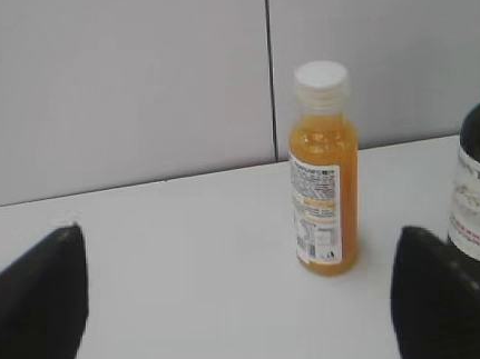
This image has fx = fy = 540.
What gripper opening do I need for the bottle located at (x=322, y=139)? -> My estimate is 50 mm.
